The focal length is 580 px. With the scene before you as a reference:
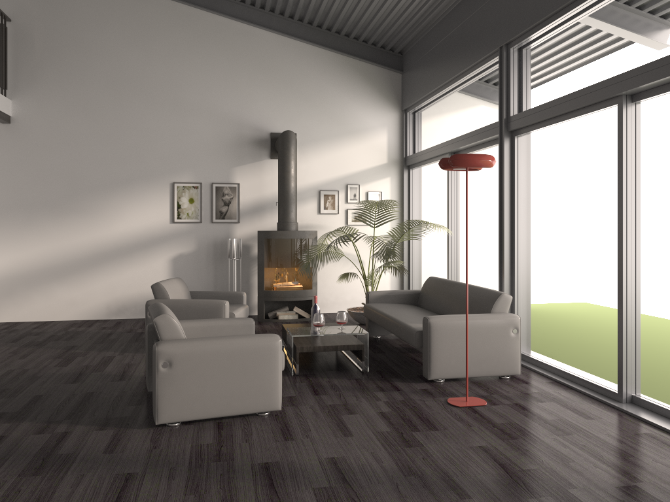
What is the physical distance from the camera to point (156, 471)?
3.02 meters

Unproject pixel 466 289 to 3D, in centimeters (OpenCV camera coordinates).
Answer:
(96, 44, 420)

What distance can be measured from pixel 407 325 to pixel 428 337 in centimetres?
42

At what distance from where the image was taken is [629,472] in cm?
301

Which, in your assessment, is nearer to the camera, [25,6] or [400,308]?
[400,308]

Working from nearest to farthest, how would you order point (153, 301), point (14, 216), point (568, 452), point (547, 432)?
point (568, 452)
point (547, 432)
point (153, 301)
point (14, 216)

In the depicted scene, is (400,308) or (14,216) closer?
(400,308)

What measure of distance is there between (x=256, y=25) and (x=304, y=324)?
4.63m

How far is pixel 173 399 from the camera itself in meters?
3.66

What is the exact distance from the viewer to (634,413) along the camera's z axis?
390 centimetres

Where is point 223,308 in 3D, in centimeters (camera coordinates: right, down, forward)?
(-111, 80, 579)

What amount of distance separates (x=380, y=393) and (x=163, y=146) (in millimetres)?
5281

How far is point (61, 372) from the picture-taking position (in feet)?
16.7

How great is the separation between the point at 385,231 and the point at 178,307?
3912mm

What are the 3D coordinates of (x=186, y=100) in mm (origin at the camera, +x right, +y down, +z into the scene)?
(-2117, -1834, 8281)

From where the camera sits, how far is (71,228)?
799cm

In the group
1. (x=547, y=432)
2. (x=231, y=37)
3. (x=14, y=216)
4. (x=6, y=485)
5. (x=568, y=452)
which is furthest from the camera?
(x=231, y=37)

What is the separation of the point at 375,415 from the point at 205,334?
149 centimetres

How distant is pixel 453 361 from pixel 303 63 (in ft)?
17.8

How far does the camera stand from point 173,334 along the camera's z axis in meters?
3.81

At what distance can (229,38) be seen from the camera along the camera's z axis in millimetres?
8396

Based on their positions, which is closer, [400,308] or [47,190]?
[400,308]

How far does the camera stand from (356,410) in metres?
4.04
